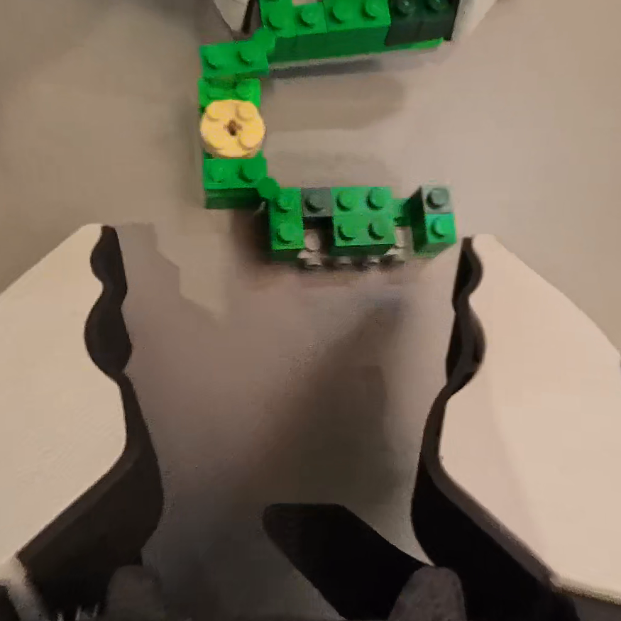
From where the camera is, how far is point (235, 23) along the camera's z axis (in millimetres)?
144

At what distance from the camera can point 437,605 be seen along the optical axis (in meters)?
0.060

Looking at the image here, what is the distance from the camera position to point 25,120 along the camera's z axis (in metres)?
0.149

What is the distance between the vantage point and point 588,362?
3.57 inches

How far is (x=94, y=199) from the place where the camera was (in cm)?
14.9

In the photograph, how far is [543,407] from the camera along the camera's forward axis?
8.3 centimetres

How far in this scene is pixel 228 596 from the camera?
142 mm

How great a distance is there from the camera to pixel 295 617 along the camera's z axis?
14.5cm
